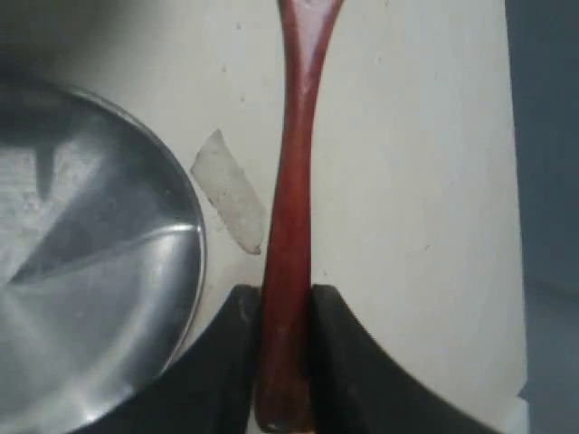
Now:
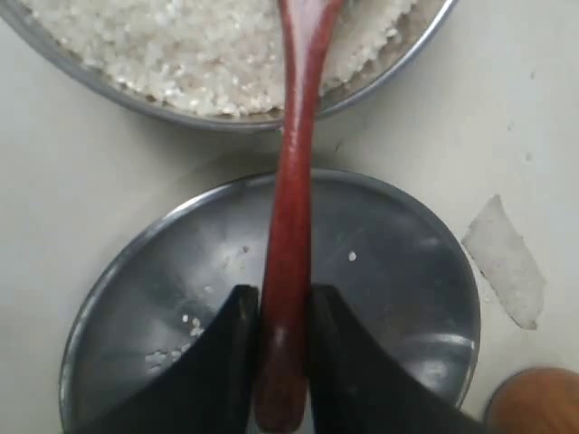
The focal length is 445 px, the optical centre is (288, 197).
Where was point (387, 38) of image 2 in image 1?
out of view
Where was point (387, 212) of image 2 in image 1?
[107, 128]
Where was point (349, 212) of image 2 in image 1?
[66, 126]
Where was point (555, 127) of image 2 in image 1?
[263, 77]
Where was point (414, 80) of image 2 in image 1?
[131, 9]
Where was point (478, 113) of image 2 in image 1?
[195, 52]
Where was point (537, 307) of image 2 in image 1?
[260, 234]
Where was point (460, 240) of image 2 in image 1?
[188, 169]
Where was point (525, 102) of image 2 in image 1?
[235, 50]
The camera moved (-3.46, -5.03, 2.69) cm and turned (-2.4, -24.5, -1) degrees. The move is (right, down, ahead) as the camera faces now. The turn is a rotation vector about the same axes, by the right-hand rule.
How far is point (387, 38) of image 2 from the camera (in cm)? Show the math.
In image 1: out of view, so can't triangulate
Depth by eye ≈ 13.6 cm
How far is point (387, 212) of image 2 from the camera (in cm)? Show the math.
In image 1: (107, 128)
Lens distortion: small
Corrected for the turn = (107, 128) rotated by (2.4, 24.5, 1) degrees = (307, 113)
Shift in y = 113 - 212 = -99 px
Pixels from centre = 113 - 197 = -84 px
Depth = (focal length · move down - pixels from centre · move ahead) / shift = (445 · (-5.03) - (-84) · 2.69) / (-99) = (-2238.35 - (-225.96)) / (-99) = -2012.39 / (-99) = 20.3 cm
